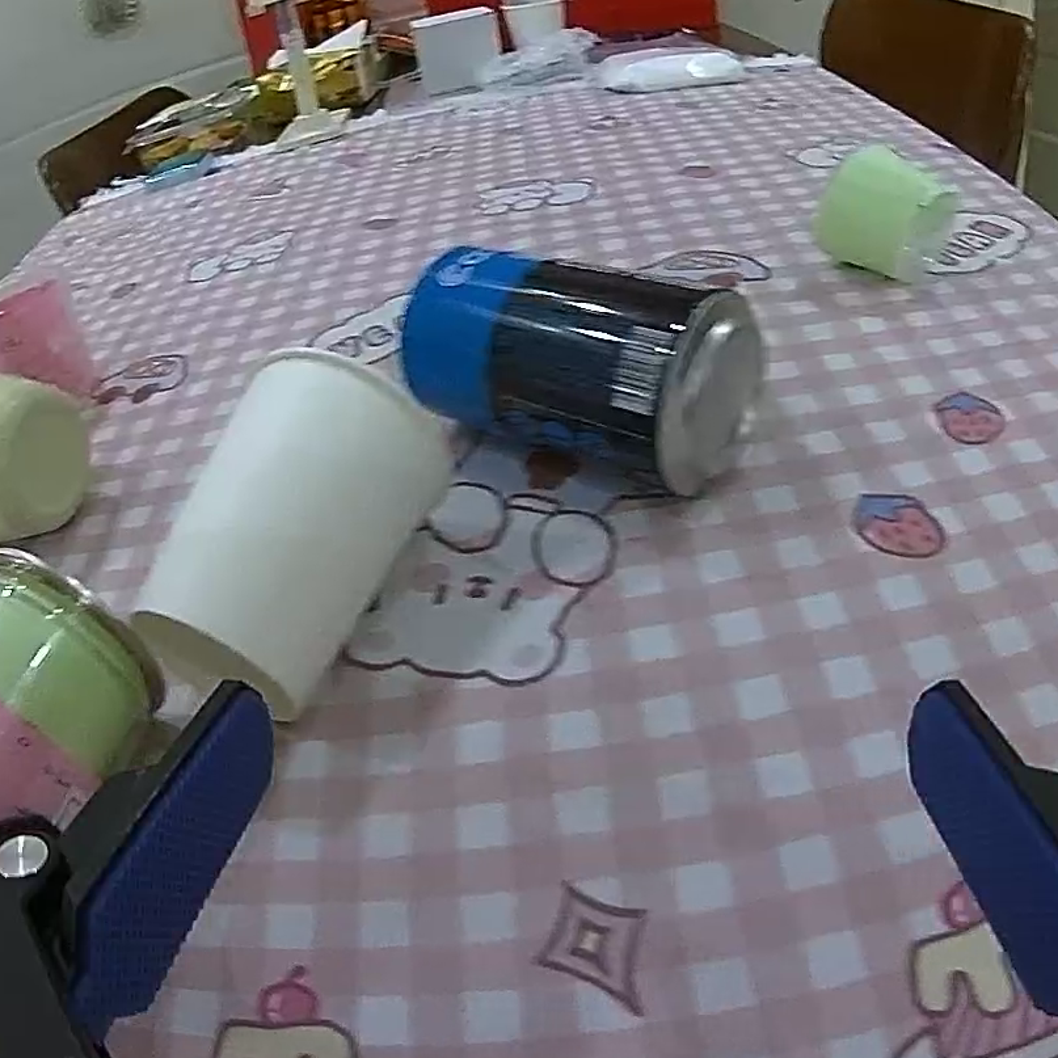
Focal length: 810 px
**If you edit the photo so the white paper cup near (325, 470) and the blue-and-black can-shaped cup near (624, 370) trade places, would the blue-and-black can-shaped cup near (624, 370) then be on the right or left of the white paper cup near (325, 470)?**
Left

**Which way could the white paper cup near (325, 470) slide in the image and risk hitting the blue-and-black can-shaped cup near (624, 370), right or left?**
Right

